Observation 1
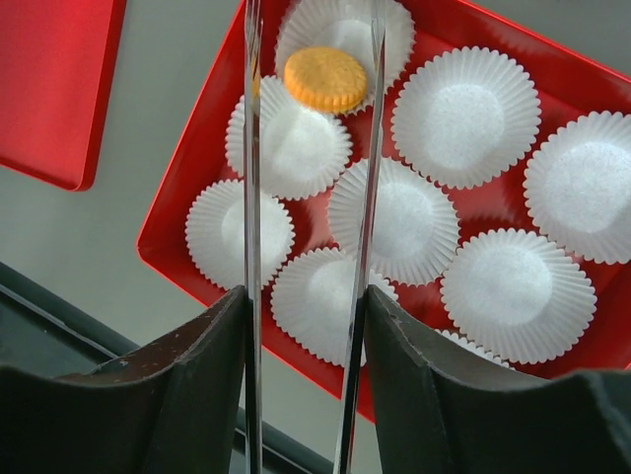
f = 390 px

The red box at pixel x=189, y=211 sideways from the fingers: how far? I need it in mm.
81 millimeters left
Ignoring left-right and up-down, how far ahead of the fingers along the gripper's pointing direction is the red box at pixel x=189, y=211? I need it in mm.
100 millimeters
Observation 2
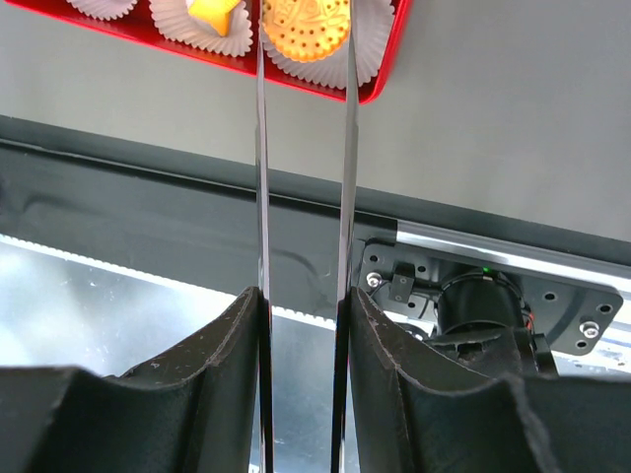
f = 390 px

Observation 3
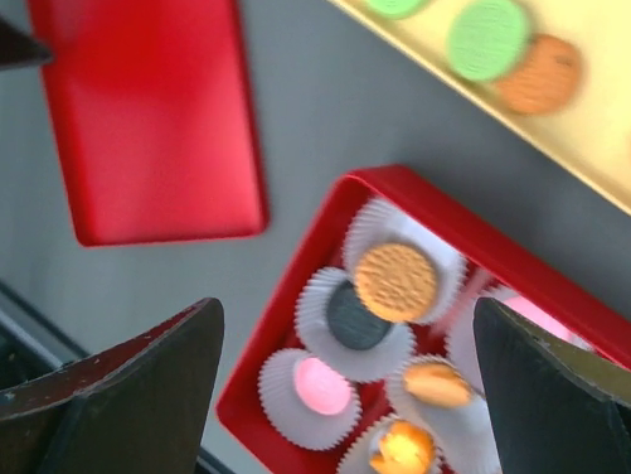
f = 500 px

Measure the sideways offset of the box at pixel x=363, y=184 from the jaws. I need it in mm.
6 millimeters right
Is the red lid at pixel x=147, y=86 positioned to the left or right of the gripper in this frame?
left
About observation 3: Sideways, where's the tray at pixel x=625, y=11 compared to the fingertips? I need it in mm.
135 millimeters right
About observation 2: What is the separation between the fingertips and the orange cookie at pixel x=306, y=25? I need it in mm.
131 millimeters
